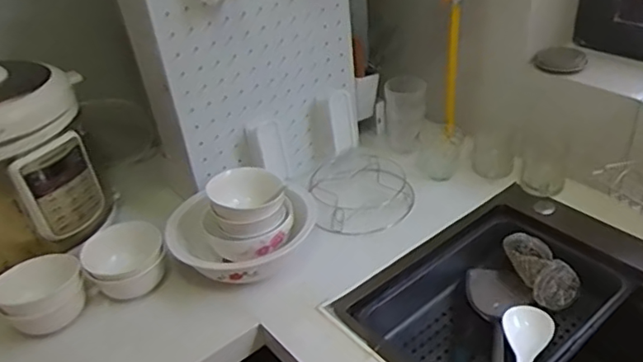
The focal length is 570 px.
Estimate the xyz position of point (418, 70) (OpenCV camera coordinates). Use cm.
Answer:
(19.0, -21.5, 110.4)

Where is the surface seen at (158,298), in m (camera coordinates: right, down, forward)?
(-0.248, 0.181, 0.888)

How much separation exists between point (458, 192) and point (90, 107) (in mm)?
697

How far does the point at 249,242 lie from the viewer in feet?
2.771

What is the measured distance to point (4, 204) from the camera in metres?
0.828

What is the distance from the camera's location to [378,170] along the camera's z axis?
1.074 m

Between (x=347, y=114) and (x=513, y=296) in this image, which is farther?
(x=347, y=114)

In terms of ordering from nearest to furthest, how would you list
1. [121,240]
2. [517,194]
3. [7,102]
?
[7,102] → [121,240] → [517,194]

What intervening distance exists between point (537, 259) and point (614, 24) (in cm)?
45.8

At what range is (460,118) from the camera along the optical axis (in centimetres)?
108.9

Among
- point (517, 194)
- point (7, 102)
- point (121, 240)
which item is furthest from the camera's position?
point (517, 194)

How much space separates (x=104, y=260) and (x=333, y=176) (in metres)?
0.418

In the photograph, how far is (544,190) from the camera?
95.7cm

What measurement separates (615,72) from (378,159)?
1.447 ft

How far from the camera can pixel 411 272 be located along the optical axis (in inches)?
34.17

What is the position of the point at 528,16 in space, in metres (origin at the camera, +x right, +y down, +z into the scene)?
(0.358, -0.283, 0.969)

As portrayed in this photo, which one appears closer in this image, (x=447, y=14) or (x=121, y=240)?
(x=121, y=240)

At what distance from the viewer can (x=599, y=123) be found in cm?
95.4

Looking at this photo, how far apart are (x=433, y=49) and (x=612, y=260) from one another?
1.632ft

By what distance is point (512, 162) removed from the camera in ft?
3.371

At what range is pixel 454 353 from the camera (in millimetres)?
823

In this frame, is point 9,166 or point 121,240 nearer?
point 9,166

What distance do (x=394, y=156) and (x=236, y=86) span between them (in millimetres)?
353
